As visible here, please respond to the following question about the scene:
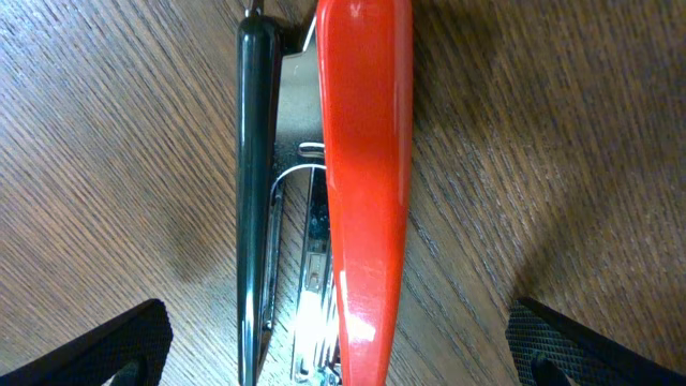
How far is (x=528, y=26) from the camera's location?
0.242 ft

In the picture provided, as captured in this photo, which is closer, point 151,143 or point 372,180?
point 372,180

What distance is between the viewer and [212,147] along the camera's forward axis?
0.089m

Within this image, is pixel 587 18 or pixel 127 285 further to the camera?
pixel 127 285

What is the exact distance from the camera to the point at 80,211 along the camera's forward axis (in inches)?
3.87

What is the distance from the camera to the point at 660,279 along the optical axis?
9.5 cm

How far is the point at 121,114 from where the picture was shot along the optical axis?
8.7 cm

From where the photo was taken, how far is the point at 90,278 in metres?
0.107

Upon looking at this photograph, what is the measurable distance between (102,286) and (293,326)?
0.061 m

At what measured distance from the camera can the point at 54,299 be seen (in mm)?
112

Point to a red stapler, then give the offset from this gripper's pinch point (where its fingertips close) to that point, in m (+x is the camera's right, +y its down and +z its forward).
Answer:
[363, 161], offset (0.005, -0.040, -0.031)

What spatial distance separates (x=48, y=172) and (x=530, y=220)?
0.130m

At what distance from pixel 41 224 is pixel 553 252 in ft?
0.480

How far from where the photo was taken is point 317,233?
9.0 centimetres

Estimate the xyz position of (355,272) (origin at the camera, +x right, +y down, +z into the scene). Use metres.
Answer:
(0.003, 0.017, 0.075)

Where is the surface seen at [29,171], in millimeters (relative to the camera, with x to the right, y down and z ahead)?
(-86, -6, 94)

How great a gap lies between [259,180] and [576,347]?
7.2 centimetres

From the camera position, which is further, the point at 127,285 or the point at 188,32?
the point at 127,285
